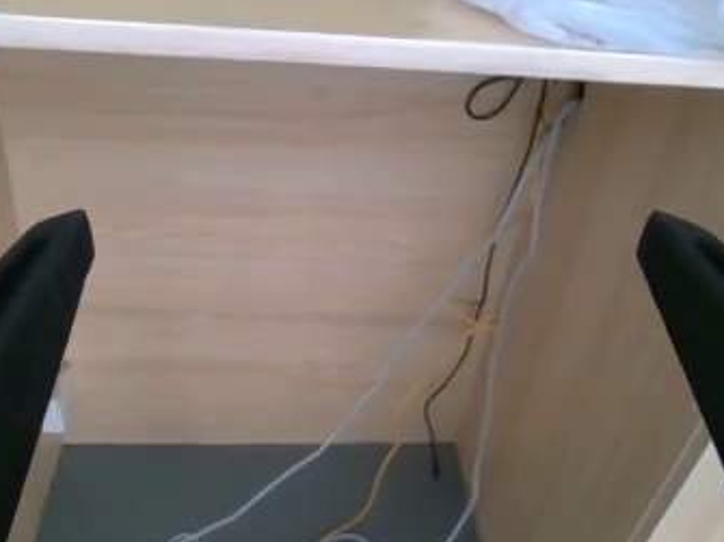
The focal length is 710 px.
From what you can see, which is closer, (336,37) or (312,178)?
(336,37)

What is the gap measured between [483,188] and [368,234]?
0.178 metres

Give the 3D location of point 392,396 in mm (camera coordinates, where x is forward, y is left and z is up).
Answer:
(1268, -50, -224)

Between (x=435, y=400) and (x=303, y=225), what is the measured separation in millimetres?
442

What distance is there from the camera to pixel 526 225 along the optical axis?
1.035 metres

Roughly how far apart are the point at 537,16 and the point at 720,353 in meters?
0.379

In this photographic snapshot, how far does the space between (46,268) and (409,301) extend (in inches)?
40.99

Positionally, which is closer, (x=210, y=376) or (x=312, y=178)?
(x=312, y=178)

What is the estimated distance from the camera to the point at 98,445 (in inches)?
48.63

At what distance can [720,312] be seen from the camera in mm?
111

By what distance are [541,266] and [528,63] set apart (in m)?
0.590

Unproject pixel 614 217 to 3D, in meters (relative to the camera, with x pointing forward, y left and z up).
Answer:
(0.830, -0.287, 0.061)

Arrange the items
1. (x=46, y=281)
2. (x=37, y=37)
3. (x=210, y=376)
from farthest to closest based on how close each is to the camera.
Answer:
(x=210, y=376) > (x=37, y=37) > (x=46, y=281)

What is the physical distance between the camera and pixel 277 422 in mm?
1278

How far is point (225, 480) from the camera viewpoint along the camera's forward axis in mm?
1218

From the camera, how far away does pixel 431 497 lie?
125.2 centimetres

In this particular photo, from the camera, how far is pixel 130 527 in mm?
1138

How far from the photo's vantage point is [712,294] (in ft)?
0.375

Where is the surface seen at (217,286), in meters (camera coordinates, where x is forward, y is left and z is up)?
(1.084, 0.227, -0.025)

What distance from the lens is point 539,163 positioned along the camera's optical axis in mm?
975

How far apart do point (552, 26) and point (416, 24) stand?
0.277 ft

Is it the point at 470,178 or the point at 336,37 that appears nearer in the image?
the point at 336,37

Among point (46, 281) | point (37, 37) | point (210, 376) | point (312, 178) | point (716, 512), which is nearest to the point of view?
point (46, 281)
